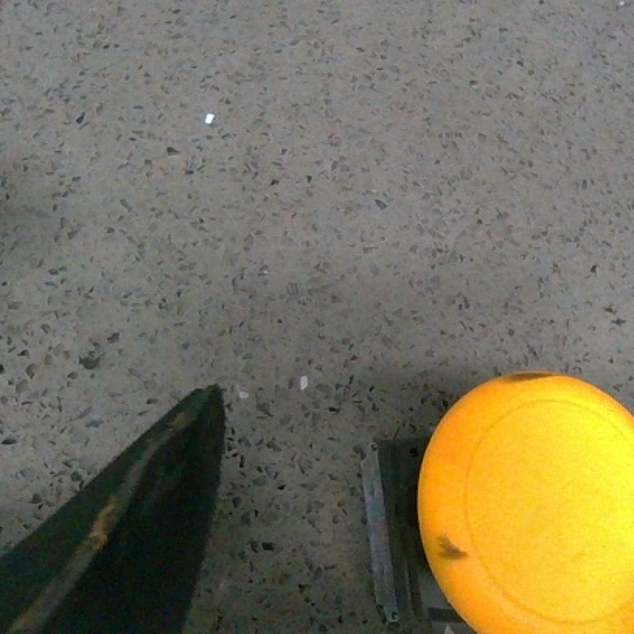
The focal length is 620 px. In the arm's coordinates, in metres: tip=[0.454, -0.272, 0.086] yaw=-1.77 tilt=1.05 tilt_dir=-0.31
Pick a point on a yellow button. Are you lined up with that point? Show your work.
Yellow button: at (549, 507)
Where the gripper would land, going straight down: (380, 449)
Gap right in the image: about 0.012 m
Gap up in the image: about -0.018 m
Image right, in the arm's axes = (cos(yaw), sin(yaw)) = (cos(-1.77), sin(-1.77)) = (-0.198, -0.980)
Image up, in the arm's axes = (-sin(yaw), cos(yaw)) = (0.980, -0.198)
Move = gap right * image right + gap up * image up = 0.012 * (-0.198, -0.980) + (-0.018) * (0.980, -0.198) = (-0.020, -0.008) m
New position = tip + move = (0.454, -0.272) + (-0.020, -0.008) = (0.434, -0.280) m
Length of the move = sqrt((-0.020)^2 + (-0.008)^2) = 0.022 m
Lined up (within 0.02 m)? 0.022 >= 0.02, so no
